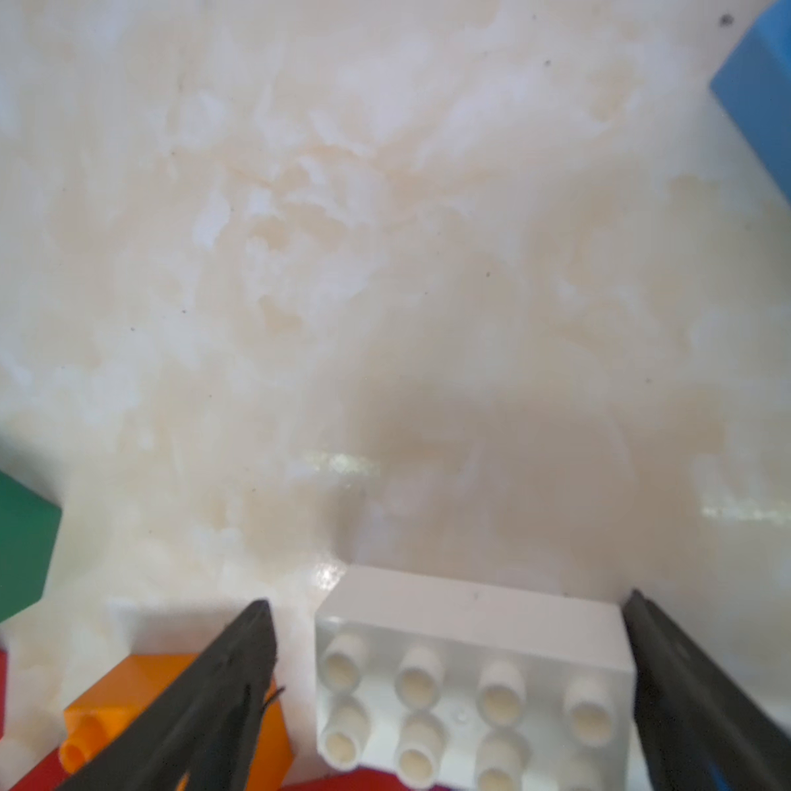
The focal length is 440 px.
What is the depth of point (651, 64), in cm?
8.5
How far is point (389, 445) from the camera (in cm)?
10.6
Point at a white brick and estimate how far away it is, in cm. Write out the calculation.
Position in the image: (469, 685)
Endpoints: (317, 668), (631, 713)
Size in the image = sqrt((631 - 317)^2 + (713 - 668)^2) = 317 px
True size: about 6.0 cm
Depth = focal length * true size / size in the image = 440 * 6.0 / 317 = 8.3 cm
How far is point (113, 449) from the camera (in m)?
0.123
